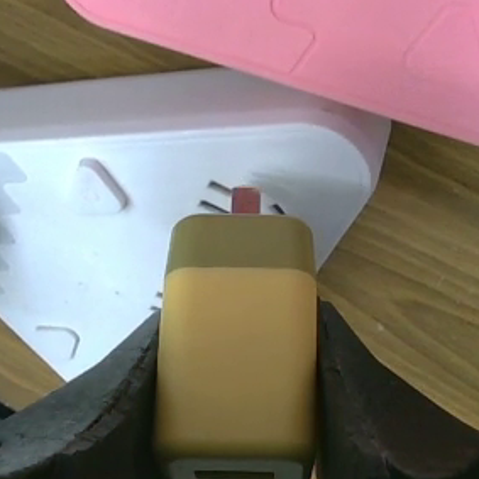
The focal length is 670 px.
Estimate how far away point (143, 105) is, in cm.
15.4
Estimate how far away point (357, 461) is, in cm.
6.5
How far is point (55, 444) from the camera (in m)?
0.074
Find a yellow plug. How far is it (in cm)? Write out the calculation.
Location: (237, 349)
Endpoints: (159, 345), (315, 350)
Span in the image = sqrt((315 - 159)^2 + (350 - 345)^2) = 156 px
True span: about 2.6 cm
Depth = focal length * true span / span in the image = 670 * 2.6 / 156 = 11.2 cm
